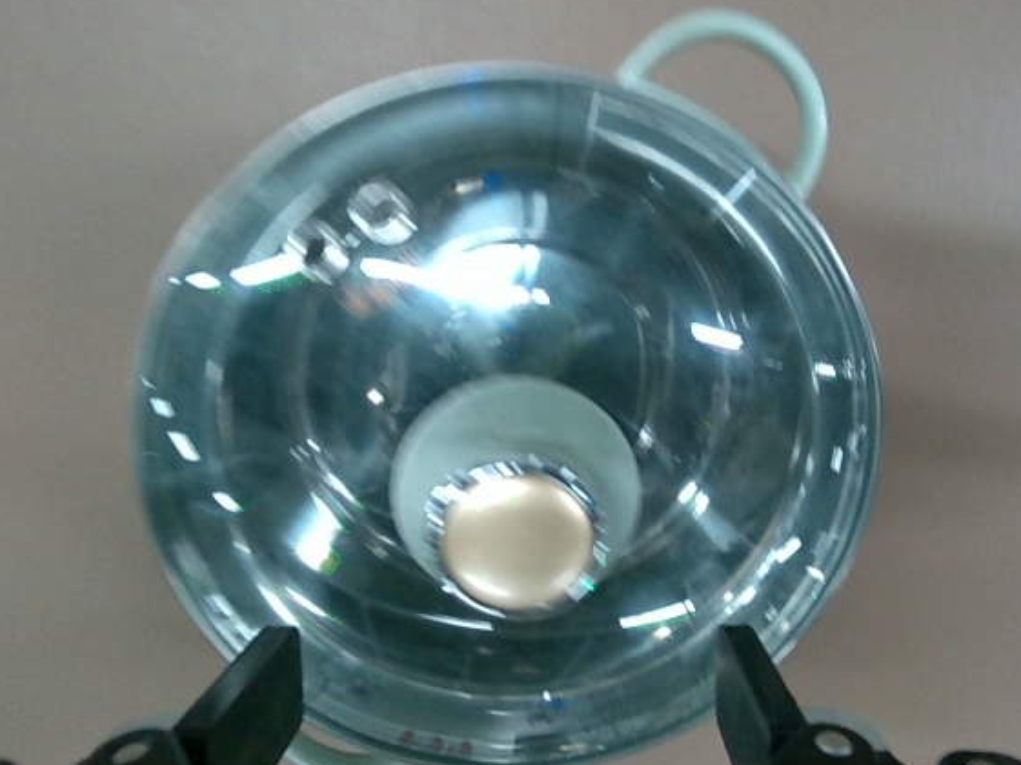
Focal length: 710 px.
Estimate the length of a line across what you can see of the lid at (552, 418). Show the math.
Physical span: about 23.2 cm
Edge pixels: (139, 418), (878, 418)
Apparent span = 878 - 139 = 739 px
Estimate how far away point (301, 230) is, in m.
0.204
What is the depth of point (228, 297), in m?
0.206
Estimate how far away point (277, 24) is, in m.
0.315
